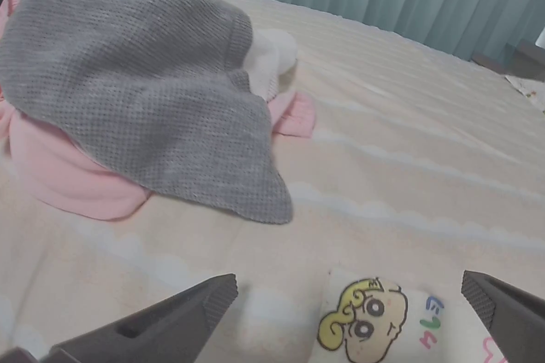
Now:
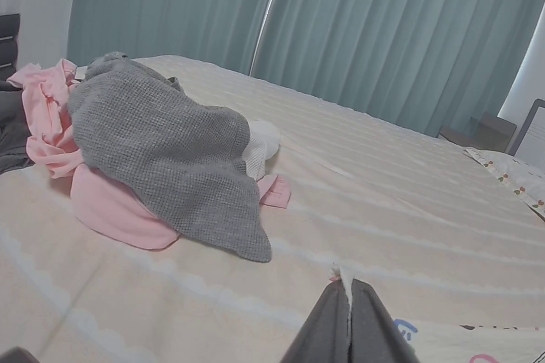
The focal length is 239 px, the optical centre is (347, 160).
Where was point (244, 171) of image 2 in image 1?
[247, 86]
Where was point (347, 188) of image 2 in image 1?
[389, 111]
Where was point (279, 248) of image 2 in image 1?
[304, 200]
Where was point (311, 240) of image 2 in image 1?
[351, 184]
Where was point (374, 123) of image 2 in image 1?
[403, 42]
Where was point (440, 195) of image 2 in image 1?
[492, 124]
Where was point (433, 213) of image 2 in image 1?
[491, 146]
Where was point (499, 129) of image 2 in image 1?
[538, 58]
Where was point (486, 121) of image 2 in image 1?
[523, 49]
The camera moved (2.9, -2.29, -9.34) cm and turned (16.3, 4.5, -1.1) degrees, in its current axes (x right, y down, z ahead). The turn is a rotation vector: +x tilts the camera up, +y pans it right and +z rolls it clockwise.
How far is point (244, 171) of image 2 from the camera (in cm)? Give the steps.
Same point in image 1: (247, 86)
Lens distortion: too large to triangulate
Estimated depth ~ 28.3 cm
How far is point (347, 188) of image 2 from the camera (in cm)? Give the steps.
Same point in image 1: (389, 111)
Lens distortion: small
With the camera's turn undone = (389, 111) rotated by (-16.3, -4.5, 1.1) degrees = (369, 181)
Shift in x = 369 - 347 = 22 px
Pixels from centre = 369 - 347 = 22 px
Depth = (focal length * move right - pixels from centre * move ahead) / shift = (239 * 2.9 - 22 * (-9.34)) / 22 = (693.1 - (-205.48)) / 22 = 898.58 / 22 = 40.8 cm
